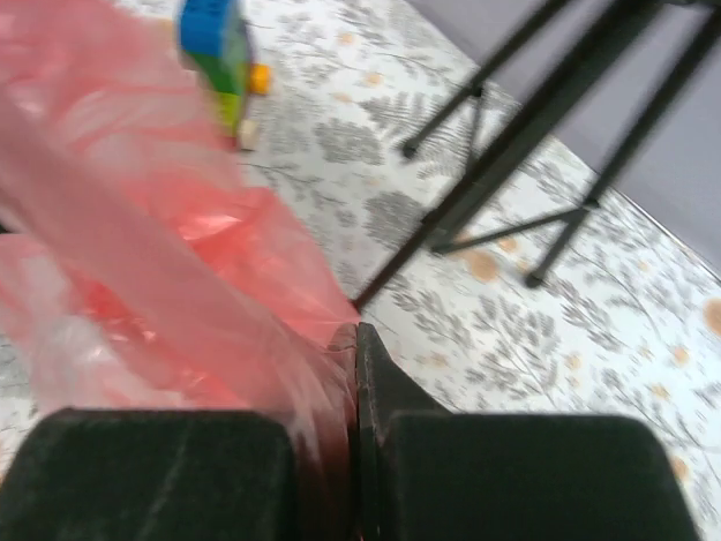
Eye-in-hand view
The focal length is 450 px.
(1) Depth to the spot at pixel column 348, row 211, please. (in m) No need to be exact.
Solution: 0.43 m
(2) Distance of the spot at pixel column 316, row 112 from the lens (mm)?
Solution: 462 mm
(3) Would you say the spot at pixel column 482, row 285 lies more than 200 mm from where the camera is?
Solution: yep
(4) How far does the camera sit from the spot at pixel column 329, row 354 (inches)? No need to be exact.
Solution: 5 in
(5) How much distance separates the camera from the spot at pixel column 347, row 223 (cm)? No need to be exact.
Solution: 43 cm
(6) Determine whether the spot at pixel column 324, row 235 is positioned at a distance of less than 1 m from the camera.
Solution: yep
